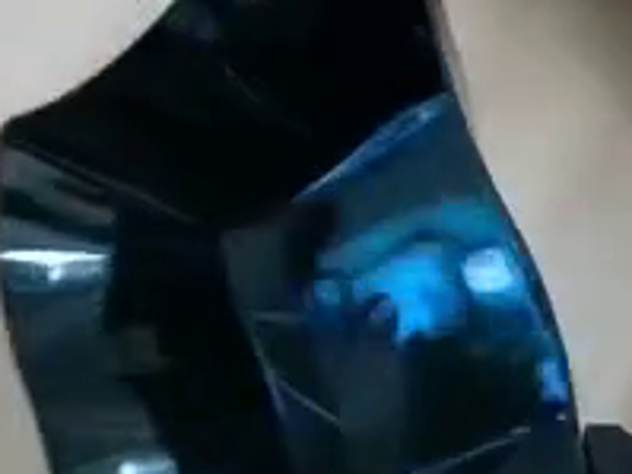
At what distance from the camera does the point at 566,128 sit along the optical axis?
0.767 feet

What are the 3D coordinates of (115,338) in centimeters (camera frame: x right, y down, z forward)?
(-2.7, 1.4, 14.8)

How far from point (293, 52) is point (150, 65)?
2.0cm

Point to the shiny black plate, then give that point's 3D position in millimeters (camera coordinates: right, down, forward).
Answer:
(271, 310), at (-5, 10, 142)

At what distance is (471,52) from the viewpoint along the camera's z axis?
234mm

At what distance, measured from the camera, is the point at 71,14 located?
0.720 feet

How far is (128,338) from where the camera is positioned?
14.8 centimetres

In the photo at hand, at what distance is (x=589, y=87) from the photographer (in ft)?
0.780

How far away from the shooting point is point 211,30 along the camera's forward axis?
0.147 m

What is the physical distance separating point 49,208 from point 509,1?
129 mm

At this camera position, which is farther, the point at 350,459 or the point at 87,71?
the point at 87,71

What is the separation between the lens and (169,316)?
0.148m

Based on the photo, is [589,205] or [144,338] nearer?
[144,338]

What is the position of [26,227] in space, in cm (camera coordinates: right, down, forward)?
(-4.0, -0.1, 15.5)

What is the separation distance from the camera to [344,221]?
140mm

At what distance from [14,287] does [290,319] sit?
0.041 metres

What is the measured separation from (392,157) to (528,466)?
0.059 metres

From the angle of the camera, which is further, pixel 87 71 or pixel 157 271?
pixel 87 71
